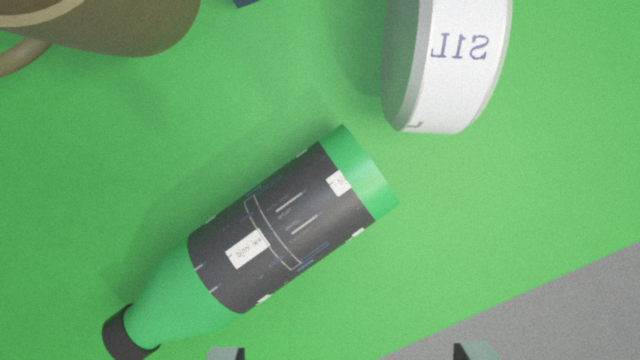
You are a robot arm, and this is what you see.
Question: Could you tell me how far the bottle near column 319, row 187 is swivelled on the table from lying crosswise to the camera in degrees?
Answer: 36 degrees

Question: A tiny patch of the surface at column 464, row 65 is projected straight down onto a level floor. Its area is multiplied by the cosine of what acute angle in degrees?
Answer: 23 degrees

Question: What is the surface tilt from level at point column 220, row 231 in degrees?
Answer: 49 degrees

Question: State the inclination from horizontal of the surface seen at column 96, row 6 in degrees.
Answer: 90 degrees

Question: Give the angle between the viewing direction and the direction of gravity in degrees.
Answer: 9 degrees

